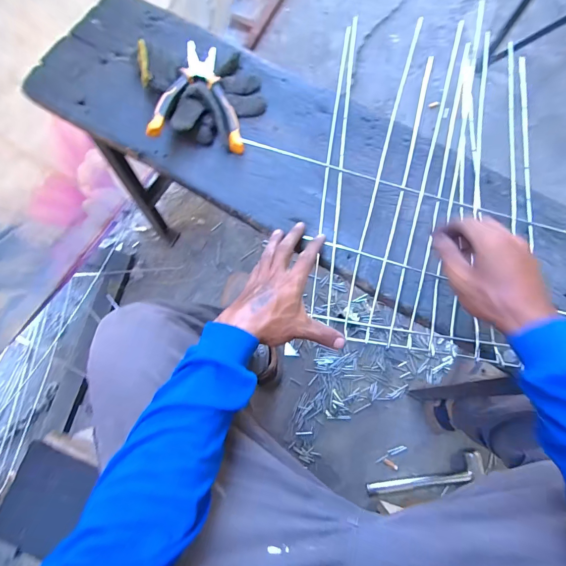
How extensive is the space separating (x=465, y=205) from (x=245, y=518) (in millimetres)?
467

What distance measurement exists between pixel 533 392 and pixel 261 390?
1.991 feet

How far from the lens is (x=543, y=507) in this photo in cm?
32.2

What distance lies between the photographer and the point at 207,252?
2.857 feet

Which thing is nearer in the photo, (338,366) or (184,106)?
(184,106)

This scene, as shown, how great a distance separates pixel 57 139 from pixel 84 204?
0.500 feet

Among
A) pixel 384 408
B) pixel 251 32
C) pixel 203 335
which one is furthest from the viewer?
pixel 251 32

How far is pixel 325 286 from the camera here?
0.826 meters

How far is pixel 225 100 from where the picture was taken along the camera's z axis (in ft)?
1.586

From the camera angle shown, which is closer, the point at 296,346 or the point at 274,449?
the point at 274,449

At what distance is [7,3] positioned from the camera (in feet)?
1.833

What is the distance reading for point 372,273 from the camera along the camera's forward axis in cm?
43.8

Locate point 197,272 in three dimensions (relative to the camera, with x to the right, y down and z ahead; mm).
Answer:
(-228, -28, 869)

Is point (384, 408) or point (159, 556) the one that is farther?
point (384, 408)

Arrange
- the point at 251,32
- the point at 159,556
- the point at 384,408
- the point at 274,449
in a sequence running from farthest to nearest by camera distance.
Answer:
the point at 251,32, the point at 384,408, the point at 274,449, the point at 159,556

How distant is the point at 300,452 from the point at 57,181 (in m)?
0.864

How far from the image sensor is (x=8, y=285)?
0.717m

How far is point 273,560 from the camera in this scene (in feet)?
1.116

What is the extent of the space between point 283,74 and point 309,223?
0.258 metres

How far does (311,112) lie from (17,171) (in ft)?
2.100

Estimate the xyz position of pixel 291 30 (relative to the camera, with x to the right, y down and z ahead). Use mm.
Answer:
(25, -786, 1020)

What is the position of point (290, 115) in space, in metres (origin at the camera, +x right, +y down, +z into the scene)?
(0.011, -0.255, 0.501)

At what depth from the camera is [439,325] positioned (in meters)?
0.422
